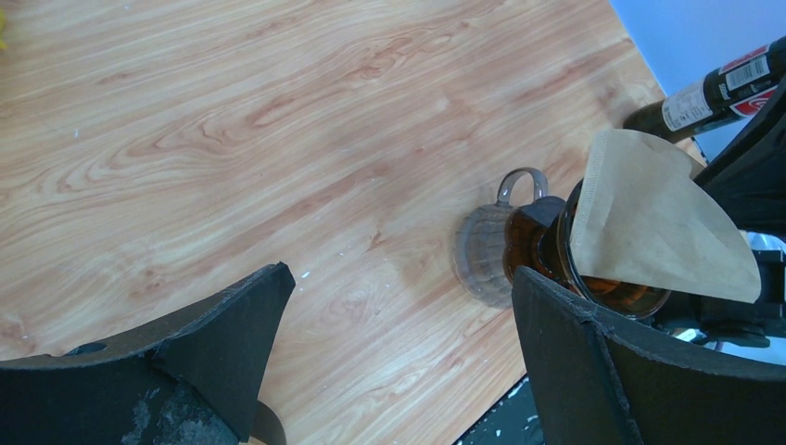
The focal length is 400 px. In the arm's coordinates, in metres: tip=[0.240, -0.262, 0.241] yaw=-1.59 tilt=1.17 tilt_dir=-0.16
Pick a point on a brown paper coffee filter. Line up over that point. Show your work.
Brown paper coffee filter: at (656, 238)
Spot straight below the gripper: (316, 305)
Offset right in the picture ≈ 0.187 m
Offset up in the picture ≈ 0.036 m
Picture right, in the arm's axes = (cos(yaw), sin(yaw)) = (cos(-1.59), sin(-1.59)) = (-0.019, -1.000)
Picture up, in the arm's axes = (-sin(yaw), cos(yaw)) = (1.000, -0.019)
Move = offset right · picture right + offset up · picture up = 0.187 · (-0.019, -1.000) + 0.036 · (1.000, -0.019) = (0.032, -0.188) m
Goal = tip + move = (0.240, -0.262) + (0.032, -0.188) = (0.272, -0.450) m
Distance to move = √(0.032² + (-0.188)²) = 0.191 m
Lined up to begin with (within 0.02 m)? 0.191 ≥ 0.02, so no
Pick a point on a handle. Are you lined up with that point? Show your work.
Handle: at (538, 178)
Spot straight below the gripper: (316, 305)
Offset right in the picture ≈ 0.220 m
Offset up in the picture ≈ 0.136 m
Picture right, in the arm's axes = (cos(yaw), sin(yaw)) = (cos(-1.59), sin(-1.59)) = (-0.019, -1.000)
Picture up, in the arm's axes = (-sin(yaw), cos(yaw)) = (1.000, -0.019)
Move = offset right · picture right + offset up · picture up = 0.220 · (-0.019, -1.000) + 0.136 · (1.000, -0.019) = (0.132, -0.223) m
Goal = tip + move = (0.240, -0.262) + (0.132, -0.223) = (0.372, -0.485) m
Distance to move = √(0.132² + (-0.223)²) = 0.259 m
Lined up (within 0.02 m)? 0.259 ≥ 0.02, so no
